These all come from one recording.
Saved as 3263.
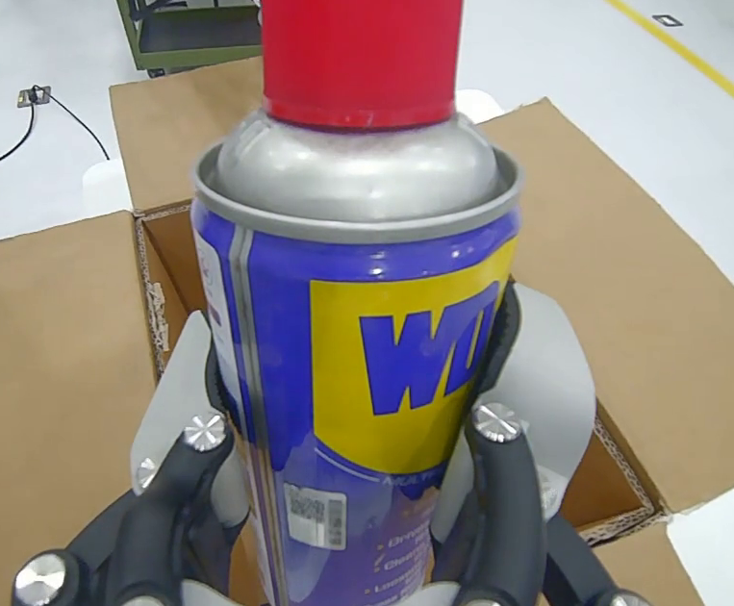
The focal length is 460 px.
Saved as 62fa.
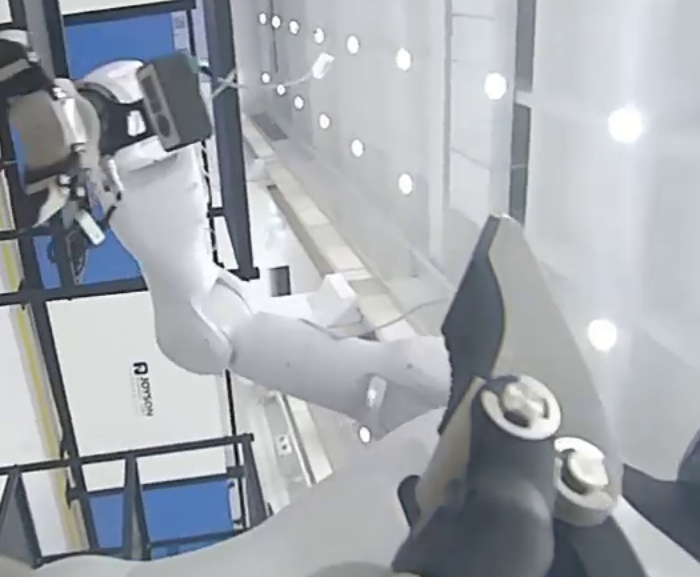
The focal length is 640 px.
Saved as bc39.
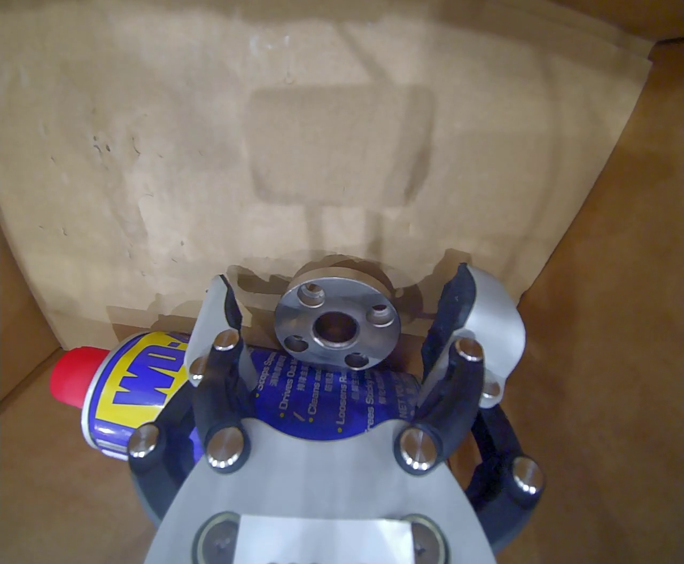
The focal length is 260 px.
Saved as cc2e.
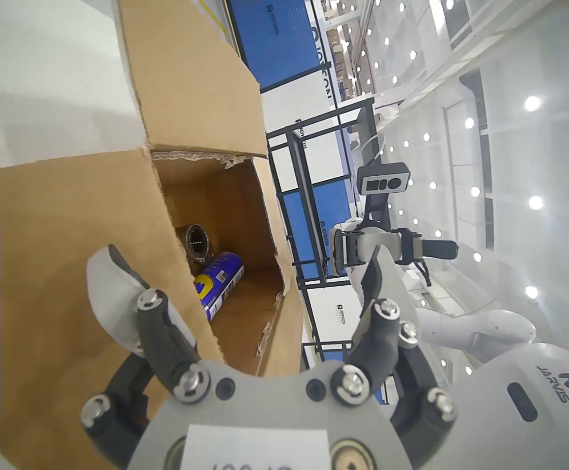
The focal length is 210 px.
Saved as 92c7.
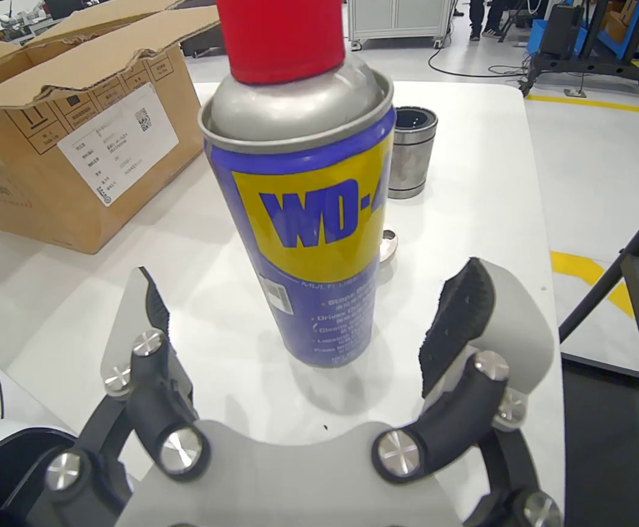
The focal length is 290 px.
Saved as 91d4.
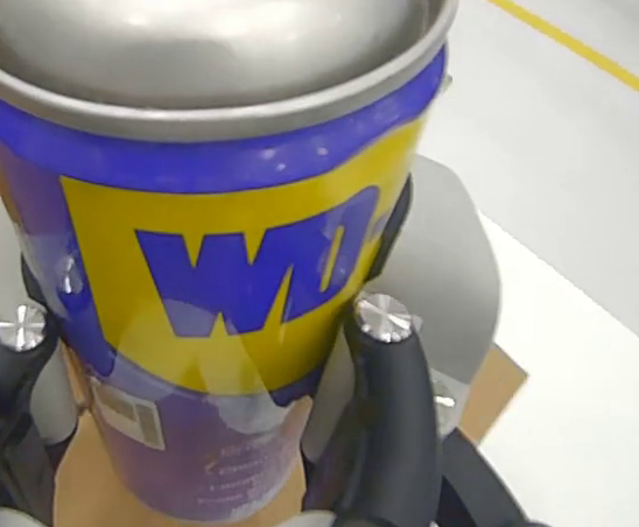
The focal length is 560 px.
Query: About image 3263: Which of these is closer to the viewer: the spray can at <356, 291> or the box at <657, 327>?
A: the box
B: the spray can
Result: B
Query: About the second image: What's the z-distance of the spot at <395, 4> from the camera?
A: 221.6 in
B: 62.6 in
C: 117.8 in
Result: A
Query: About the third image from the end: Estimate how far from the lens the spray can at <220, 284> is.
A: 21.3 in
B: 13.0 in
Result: B
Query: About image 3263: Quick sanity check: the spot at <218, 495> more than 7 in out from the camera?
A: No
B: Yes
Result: A
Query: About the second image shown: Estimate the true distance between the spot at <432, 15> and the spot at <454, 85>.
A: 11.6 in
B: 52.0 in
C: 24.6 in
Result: C
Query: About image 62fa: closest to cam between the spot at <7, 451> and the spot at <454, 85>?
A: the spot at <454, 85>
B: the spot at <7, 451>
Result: B
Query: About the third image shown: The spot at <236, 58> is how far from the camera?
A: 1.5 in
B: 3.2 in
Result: B
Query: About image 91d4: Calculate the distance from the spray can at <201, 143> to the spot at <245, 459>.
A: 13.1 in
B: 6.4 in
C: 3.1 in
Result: C
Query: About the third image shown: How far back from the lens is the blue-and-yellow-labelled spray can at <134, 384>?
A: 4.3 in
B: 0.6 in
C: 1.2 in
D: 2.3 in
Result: A
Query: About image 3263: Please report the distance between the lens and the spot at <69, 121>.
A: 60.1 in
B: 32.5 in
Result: A
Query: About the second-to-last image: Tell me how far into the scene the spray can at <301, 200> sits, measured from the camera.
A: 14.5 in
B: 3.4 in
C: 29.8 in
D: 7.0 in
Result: B
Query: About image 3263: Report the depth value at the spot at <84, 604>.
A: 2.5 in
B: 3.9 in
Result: A
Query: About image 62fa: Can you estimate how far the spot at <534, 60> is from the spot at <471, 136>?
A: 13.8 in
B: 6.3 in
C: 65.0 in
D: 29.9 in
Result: D
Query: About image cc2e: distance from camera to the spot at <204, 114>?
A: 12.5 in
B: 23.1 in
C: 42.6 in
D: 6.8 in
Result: D
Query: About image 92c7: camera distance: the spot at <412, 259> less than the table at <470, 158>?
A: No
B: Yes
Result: B
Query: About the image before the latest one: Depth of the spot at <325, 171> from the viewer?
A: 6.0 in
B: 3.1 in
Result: B
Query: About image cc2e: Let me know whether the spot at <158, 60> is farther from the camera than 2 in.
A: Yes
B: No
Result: A
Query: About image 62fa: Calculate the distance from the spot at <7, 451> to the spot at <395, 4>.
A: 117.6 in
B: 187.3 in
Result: B
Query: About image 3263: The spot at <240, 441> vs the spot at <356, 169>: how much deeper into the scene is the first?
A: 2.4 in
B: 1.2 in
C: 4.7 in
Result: B
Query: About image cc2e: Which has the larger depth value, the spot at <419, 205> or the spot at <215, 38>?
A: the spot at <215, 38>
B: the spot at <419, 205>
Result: B
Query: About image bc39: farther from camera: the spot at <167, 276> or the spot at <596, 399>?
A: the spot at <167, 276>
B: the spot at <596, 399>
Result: A
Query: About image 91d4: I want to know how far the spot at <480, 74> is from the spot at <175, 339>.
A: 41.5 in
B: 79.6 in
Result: B
